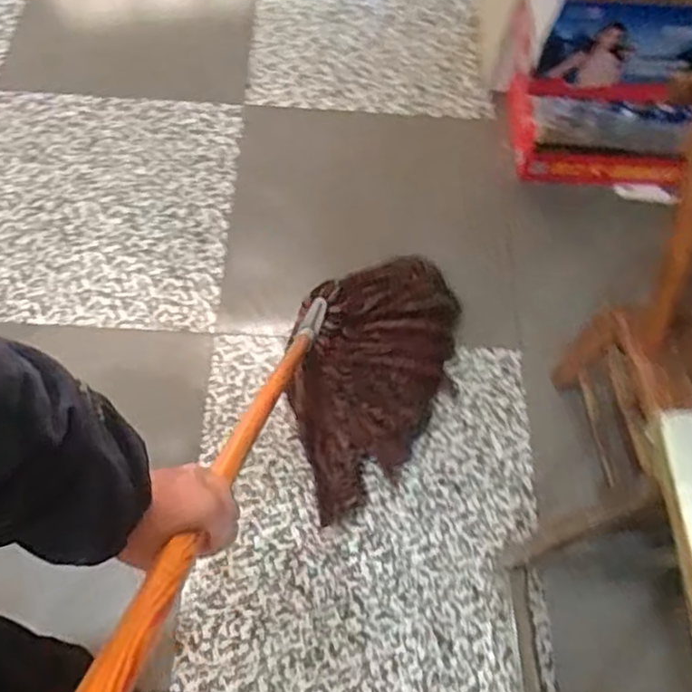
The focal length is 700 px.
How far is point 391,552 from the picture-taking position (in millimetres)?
1210

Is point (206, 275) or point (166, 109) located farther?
point (166, 109)

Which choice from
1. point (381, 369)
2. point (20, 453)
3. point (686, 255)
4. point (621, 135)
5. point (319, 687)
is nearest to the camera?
point (20, 453)

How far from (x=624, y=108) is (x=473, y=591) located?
941mm

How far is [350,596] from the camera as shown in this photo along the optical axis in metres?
1.18

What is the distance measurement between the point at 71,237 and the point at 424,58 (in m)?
0.94

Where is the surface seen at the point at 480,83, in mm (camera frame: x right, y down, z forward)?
(332, -647, 1681)

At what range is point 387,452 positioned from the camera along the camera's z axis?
125.9 centimetres

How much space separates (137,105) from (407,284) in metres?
0.76

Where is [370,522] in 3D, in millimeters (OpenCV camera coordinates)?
(39, 292, 1228)

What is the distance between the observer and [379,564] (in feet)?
3.95

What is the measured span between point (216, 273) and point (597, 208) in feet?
2.71

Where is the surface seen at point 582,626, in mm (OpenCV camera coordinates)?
(370, 433, 1176)

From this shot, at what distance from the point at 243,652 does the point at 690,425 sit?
2.583 feet

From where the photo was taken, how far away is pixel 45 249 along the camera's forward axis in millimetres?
1377

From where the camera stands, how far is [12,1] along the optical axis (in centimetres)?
162.1

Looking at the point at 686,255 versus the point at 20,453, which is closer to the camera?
the point at 20,453

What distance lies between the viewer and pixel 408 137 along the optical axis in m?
1.57

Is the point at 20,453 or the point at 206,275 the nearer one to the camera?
the point at 20,453

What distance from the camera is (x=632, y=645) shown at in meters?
1.15

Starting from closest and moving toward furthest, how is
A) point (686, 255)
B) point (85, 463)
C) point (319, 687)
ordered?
point (85, 463) < point (686, 255) < point (319, 687)

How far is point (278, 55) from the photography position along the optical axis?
63.60 inches

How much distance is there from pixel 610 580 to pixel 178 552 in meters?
0.89
